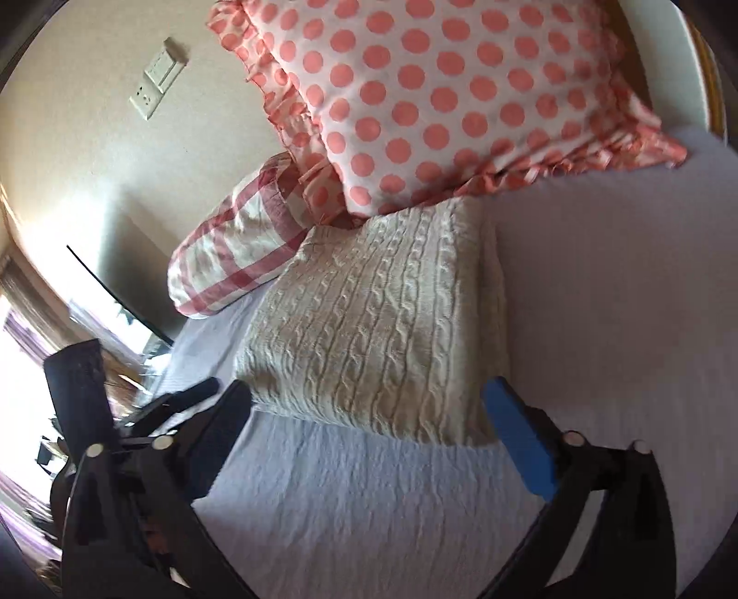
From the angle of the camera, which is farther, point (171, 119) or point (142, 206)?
point (142, 206)

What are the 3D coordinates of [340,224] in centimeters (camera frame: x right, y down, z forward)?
(-3.2, -9.8, 36.3)

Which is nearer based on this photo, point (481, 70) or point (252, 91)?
point (481, 70)

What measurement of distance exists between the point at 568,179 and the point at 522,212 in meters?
0.08

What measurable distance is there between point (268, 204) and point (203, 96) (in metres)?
0.26

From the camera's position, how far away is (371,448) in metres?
0.23

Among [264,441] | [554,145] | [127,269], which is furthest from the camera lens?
[127,269]

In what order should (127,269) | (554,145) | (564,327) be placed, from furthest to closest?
(127,269) > (554,145) > (564,327)

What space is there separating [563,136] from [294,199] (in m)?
0.33

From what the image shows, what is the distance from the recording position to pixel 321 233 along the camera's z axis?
367mm

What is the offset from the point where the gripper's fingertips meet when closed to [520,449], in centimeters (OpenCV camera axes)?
(5.0, 1.3, -5.5)

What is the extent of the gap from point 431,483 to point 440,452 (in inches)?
1.09

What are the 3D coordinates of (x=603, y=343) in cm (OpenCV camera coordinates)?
(16.9, 3.1, 14.9)

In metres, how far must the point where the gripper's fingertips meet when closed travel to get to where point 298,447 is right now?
0.21

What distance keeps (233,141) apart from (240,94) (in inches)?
3.67

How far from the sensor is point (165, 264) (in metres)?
0.74

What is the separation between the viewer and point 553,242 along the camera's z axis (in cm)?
21.2

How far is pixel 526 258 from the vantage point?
223mm

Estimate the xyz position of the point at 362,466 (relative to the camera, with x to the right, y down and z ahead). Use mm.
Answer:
(-2, 152, 229)

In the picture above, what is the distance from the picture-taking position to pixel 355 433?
9.84 inches

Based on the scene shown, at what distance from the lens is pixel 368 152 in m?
0.28

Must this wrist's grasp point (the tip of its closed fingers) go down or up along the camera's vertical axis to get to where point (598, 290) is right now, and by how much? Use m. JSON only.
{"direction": "up", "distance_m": 0.044}

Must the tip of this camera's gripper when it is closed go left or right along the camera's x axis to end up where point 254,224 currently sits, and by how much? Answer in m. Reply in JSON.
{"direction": "left", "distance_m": 0.152}

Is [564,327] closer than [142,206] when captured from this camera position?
Yes

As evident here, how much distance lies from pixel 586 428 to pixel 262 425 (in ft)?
1.13

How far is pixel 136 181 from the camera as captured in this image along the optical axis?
1.568ft

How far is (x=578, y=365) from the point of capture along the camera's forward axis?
15.6 cm
